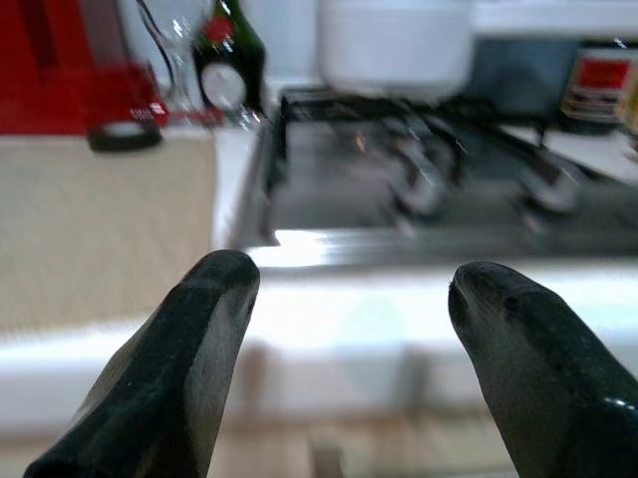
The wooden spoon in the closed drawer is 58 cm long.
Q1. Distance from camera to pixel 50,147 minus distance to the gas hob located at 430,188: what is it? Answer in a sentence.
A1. The distance from the camera to pixel 50,147 minus the distance to the gas hob located at 430,188 comes out to 0.169 m.

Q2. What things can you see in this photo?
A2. Stove, white pot, green bottle, jar, red object, beige surface, gripper fingers

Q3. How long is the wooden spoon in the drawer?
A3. The wooden spoon is 58 cm long.

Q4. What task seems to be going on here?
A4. Unclear; perhaps approaching a kitchen stove

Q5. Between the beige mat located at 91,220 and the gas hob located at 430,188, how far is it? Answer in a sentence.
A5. The estimated distance from the beige mat located at 91,220 to the gas hob located at 430,188 is 0.197 m.

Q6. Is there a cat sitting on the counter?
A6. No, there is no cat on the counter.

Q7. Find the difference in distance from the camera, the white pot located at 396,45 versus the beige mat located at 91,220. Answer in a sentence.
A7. Relative to the camera, the white pot located at 396,45 is deeper than the beige mat located at 91,220 by 0.179 m.

